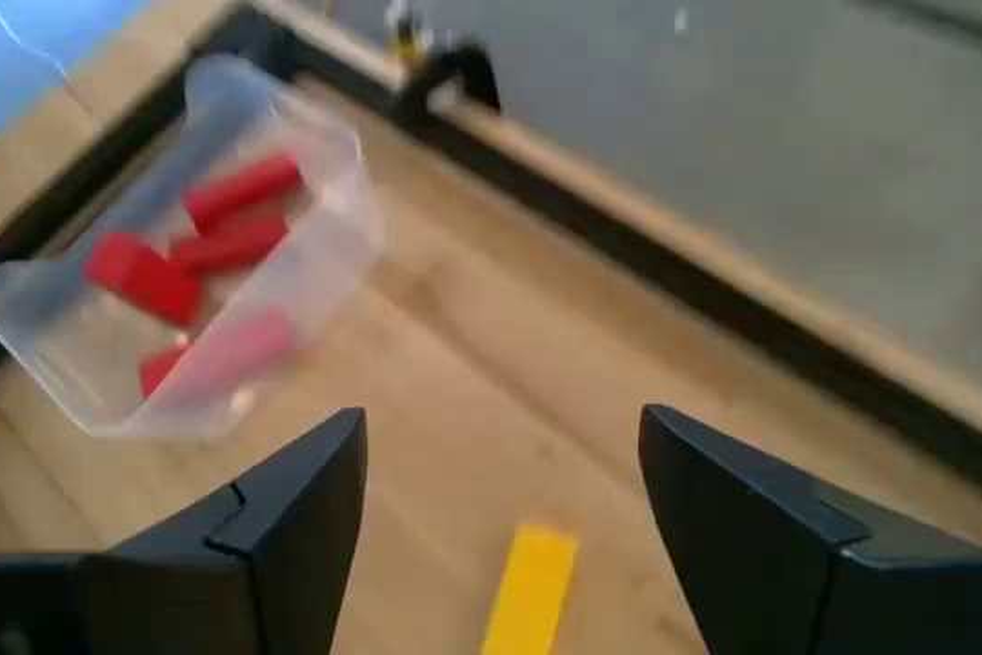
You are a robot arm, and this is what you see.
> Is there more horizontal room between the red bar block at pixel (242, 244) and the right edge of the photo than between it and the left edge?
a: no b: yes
b
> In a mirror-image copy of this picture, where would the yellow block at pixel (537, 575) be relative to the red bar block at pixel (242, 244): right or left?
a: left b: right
a
